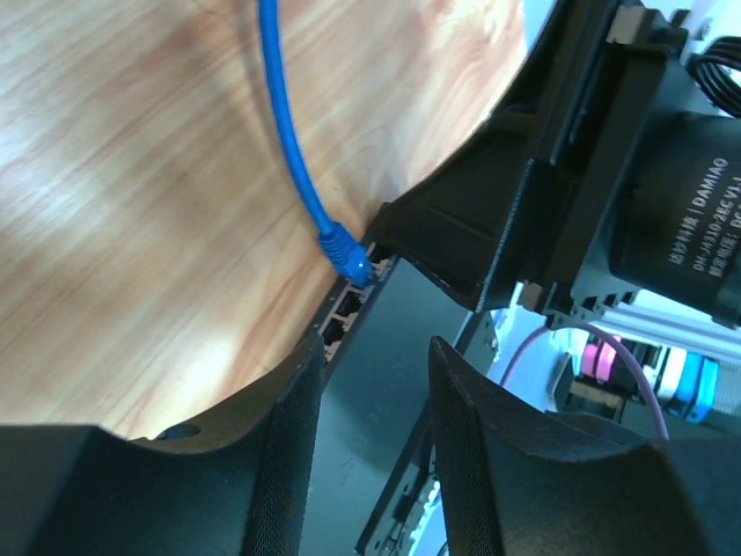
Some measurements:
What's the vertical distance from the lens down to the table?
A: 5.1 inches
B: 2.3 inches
A
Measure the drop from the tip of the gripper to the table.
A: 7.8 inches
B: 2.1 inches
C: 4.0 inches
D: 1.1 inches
B
